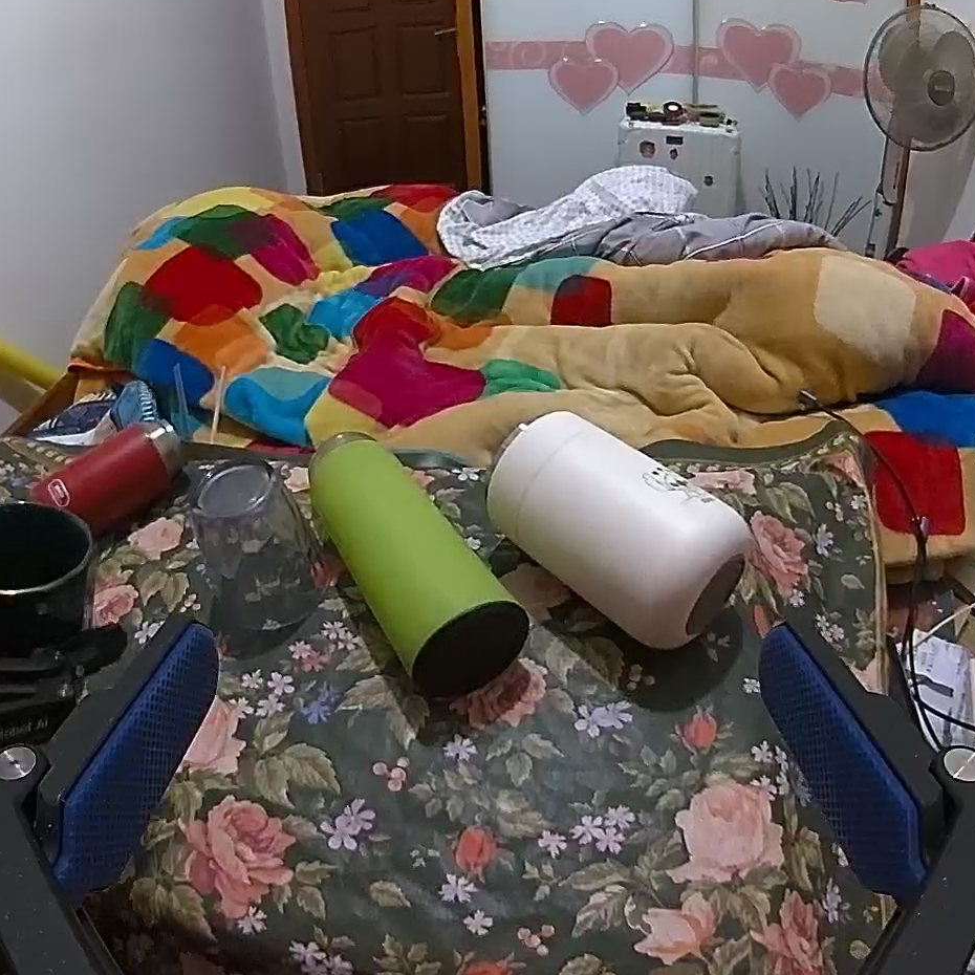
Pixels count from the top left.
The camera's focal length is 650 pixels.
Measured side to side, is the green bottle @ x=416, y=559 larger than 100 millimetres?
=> no
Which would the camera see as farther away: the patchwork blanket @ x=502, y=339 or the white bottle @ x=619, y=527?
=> The patchwork blanket is the farther one.
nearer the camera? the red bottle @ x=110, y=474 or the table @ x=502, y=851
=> That's the table.
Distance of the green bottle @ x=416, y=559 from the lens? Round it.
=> About 31 centimetres from the camera.
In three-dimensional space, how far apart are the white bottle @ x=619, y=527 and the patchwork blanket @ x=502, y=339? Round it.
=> The distance is about 51 centimetres.
